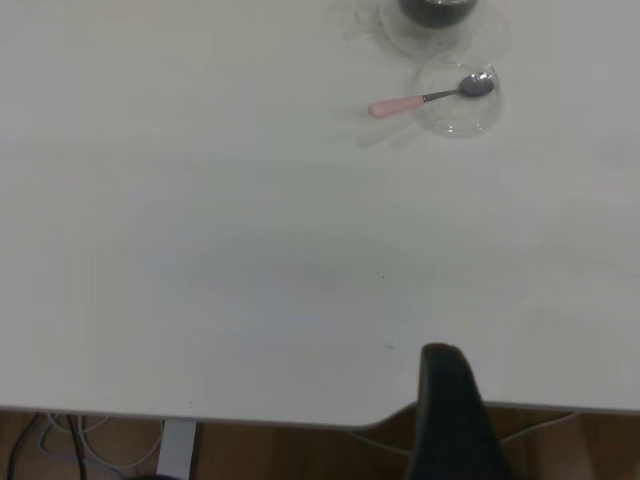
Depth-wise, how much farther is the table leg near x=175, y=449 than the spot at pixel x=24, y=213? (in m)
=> approx. 0.714m
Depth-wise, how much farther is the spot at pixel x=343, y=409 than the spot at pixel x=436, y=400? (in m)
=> approx. 0.350m
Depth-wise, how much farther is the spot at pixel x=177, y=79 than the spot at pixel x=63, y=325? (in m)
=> approx. 0.097m
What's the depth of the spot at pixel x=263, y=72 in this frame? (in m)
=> approx. 0.570m
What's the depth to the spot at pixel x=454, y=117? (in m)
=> approx. 0.556m
